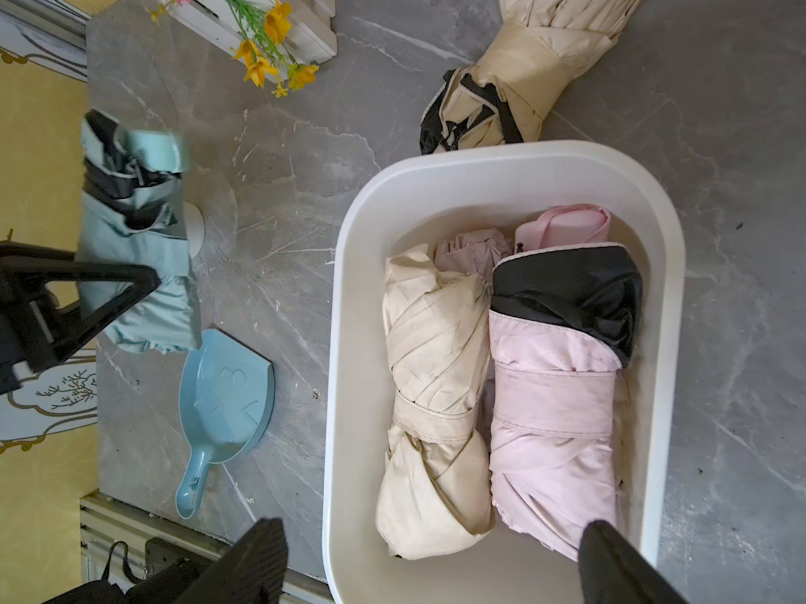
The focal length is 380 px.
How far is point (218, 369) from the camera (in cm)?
47.9
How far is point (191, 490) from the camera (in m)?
0.463
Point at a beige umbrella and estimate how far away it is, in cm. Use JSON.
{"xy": [566, 19], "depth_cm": 23.3}
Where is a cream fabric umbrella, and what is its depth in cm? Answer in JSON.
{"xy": [433, 511], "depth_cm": 21.8}
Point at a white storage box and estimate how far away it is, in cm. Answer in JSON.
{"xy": [490, 600], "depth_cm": 23.3}
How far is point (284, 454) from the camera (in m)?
0.433
